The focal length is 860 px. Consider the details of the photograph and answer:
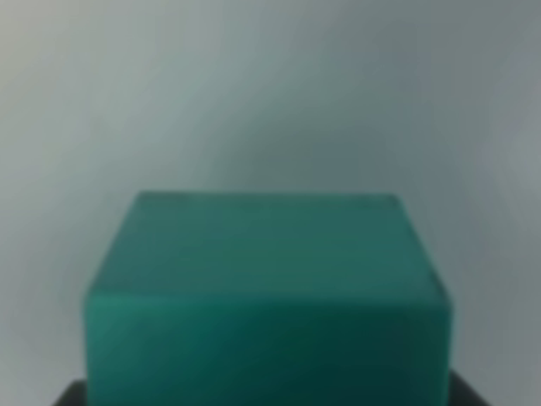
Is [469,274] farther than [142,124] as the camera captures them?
Yes

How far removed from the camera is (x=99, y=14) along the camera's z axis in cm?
17.2

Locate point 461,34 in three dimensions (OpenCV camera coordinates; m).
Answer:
(0.041, -0.037, 0.190)

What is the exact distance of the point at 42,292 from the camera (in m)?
0.19

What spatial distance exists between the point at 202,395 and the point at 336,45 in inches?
3.97

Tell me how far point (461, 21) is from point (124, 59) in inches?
2.87

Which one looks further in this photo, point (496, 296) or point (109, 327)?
point (496, 296)

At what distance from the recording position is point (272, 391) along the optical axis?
10.5cm

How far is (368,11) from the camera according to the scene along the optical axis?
18.4 cm

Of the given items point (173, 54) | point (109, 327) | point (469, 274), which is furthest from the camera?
point (469, 274)

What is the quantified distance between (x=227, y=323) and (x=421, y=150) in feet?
0.34

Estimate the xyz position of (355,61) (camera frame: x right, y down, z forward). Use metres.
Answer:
(0.018, -0.031, 0.187)

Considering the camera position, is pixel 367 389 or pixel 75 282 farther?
pixel 75 282

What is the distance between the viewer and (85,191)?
0.602 ft

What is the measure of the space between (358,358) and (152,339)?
25 mm

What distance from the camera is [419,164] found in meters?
0.20

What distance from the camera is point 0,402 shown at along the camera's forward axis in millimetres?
196

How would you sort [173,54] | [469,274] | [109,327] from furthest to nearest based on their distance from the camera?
1. [469,274]
2. [173,54]
3. [109,327]

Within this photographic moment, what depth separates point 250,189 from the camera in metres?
0.19

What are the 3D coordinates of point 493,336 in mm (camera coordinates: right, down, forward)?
(56, 33, 218)

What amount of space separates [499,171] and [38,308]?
11.0 centimetres

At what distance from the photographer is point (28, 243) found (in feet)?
0.61
